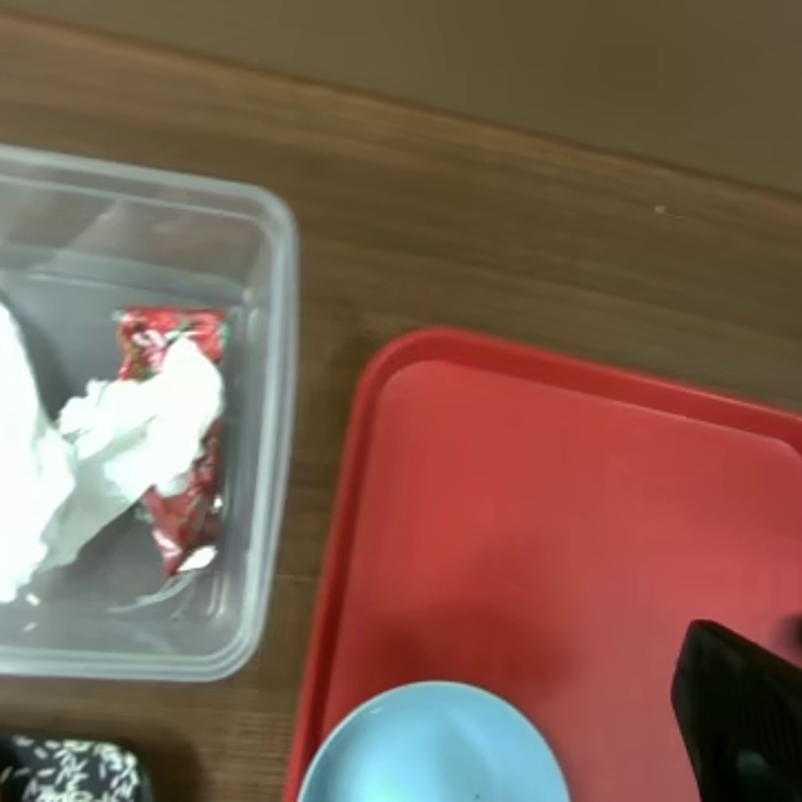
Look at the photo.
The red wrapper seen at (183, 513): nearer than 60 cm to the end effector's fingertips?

Yes

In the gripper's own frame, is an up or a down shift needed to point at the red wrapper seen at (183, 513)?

Down

